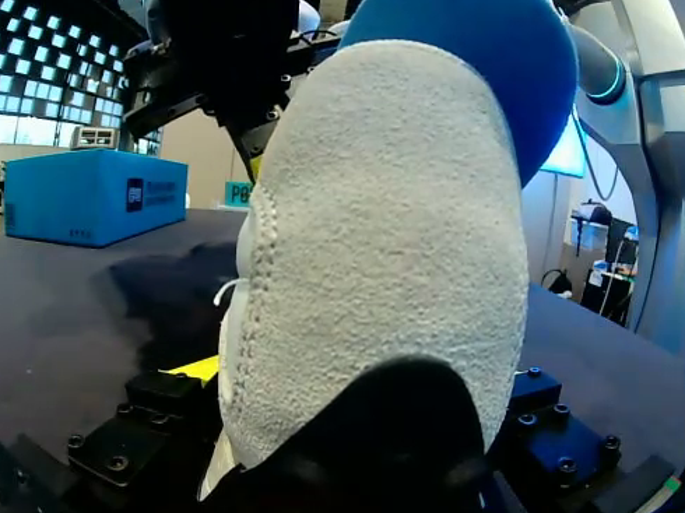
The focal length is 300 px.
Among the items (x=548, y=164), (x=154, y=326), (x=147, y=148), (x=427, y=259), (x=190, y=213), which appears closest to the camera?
(x=427, y=259)

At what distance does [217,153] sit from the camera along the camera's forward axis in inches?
89.43

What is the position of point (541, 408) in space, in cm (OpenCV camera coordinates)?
(6.8, 5.4, 7.5)

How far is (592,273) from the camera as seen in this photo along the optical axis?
5.831ft

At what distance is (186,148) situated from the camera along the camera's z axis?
225.5cm

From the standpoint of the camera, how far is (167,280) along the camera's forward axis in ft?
0.855

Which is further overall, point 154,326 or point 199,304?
point 199,304

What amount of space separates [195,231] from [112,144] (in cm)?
350.2

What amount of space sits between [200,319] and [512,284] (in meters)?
0.203

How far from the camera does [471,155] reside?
0.207 ft

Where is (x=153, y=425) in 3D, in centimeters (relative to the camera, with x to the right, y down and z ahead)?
(-5.6, 5.0, 6.3)

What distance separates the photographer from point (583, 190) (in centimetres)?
219.7

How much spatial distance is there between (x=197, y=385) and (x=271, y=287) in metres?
0.055

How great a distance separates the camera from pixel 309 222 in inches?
2.44

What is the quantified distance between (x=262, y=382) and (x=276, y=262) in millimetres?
27

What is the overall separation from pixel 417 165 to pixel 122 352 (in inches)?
7.08

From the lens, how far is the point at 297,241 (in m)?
0.062

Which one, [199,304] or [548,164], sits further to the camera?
[548,164]

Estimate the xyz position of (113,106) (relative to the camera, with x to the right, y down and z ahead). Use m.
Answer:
(-5.591, -3.551, 4.868)

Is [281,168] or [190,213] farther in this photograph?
[190,213]

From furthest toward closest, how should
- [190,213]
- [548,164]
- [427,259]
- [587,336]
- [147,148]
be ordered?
[147,148] → [548,164] → [190,213] → [587,336] → [427,259]

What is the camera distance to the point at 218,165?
229.3 centimetres
